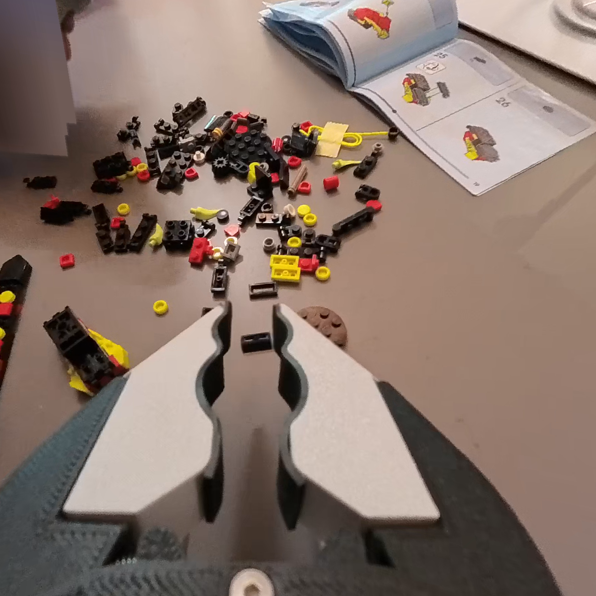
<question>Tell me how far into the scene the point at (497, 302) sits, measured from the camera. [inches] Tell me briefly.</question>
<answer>Somewhere near 8.2 inches.</answer>
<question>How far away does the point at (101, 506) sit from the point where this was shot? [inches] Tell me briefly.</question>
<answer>Depth: 2.2 inches.</answer>
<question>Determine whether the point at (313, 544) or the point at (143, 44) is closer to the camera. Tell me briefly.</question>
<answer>The nearer one is the point at (313, 544).</answer>
